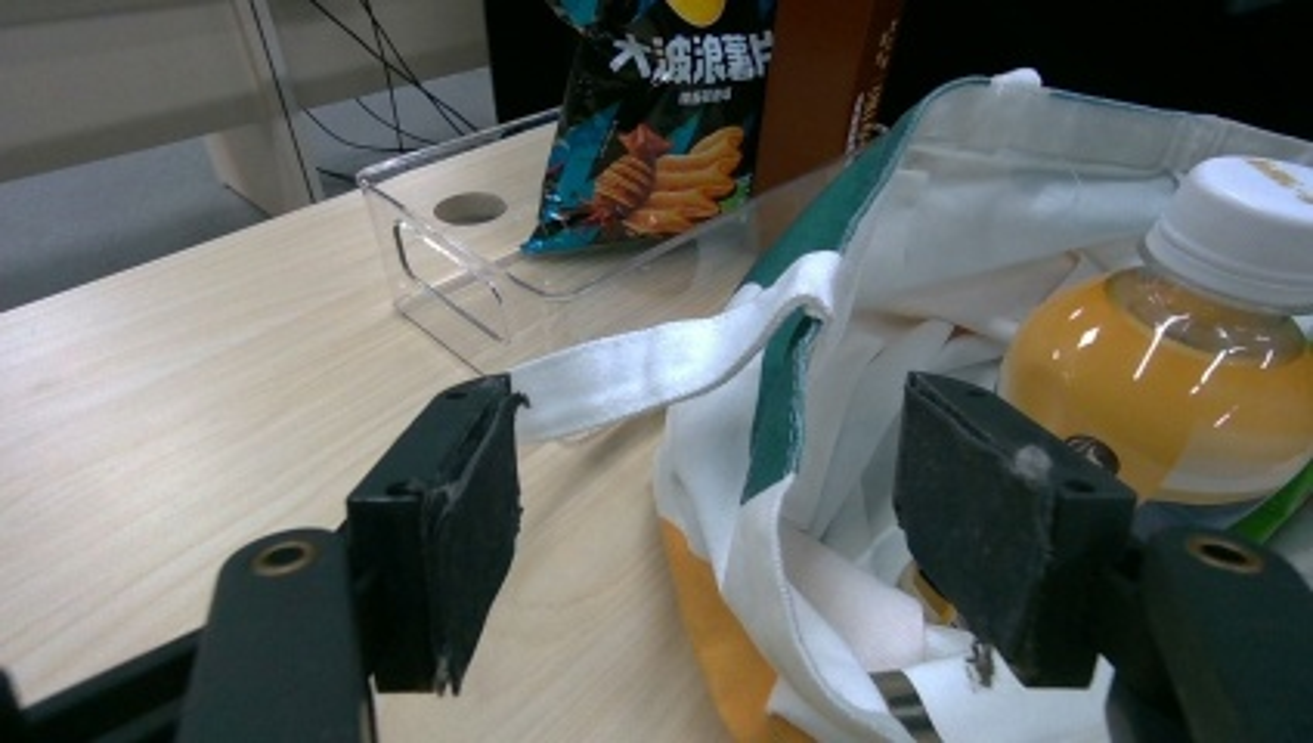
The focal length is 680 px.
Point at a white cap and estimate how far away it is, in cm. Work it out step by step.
Pixel: (1227, 239)
Edges: (1229, 159), (1229, 295)
Span in the image = 295 − 159 = 136 px
Physical span ≈ 2.7 cm
Depth = focal length × physical span ÷ span in the image = 680 × 2.7 ÷ 136 = 13.5 cm
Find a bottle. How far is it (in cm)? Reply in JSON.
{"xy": [1156, 366], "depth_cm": 13.5}
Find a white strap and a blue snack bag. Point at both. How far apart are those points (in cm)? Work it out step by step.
White strap: at (630, 373), depth ≈ 13.7 cm
Blue snack bag: at (654, 147), depth ≈ 35.6 cm
Offset in the image plane ≈ 12.0 cm
Depth offset = 35.6 − 13.7 = 21.9 cm
Total distance = √(offset in the image plane² + depth offset²) = √(12.0² + 21.9²) = 25.0 cm
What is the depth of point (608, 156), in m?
0.36
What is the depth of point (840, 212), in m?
0.20
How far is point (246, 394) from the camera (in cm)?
31.6
